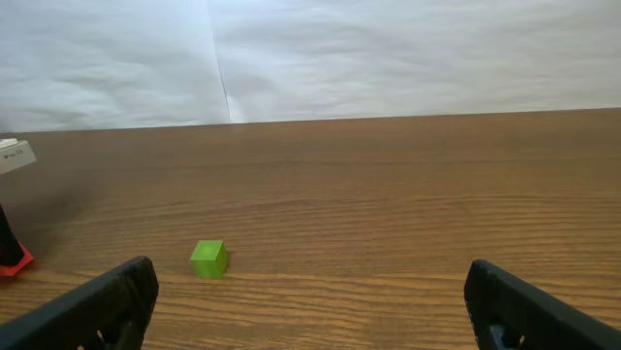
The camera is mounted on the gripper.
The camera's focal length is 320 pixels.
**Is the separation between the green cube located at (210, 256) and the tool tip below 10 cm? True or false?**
false

